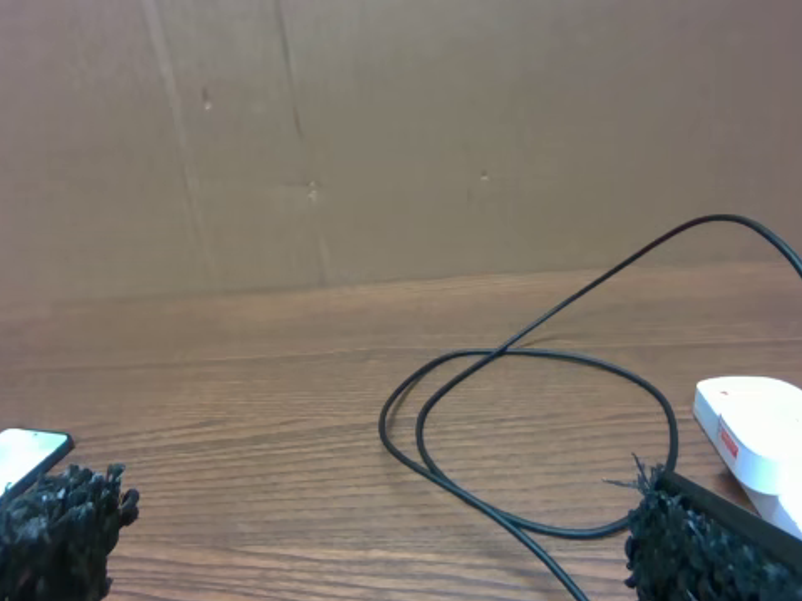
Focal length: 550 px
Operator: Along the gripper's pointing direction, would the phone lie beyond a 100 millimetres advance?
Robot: Yes
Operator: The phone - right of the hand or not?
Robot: No
